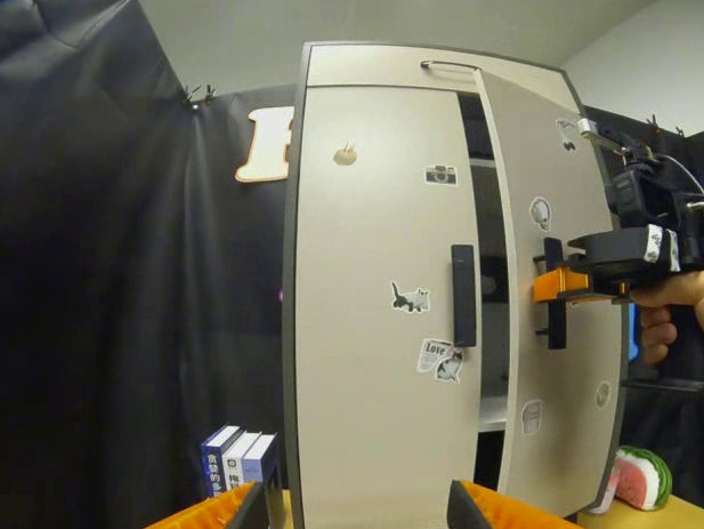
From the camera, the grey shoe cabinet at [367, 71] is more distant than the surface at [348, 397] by 12.4 cm.
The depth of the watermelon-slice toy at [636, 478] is 47.4 cm.
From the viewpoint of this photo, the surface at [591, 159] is 48.9 cm away.
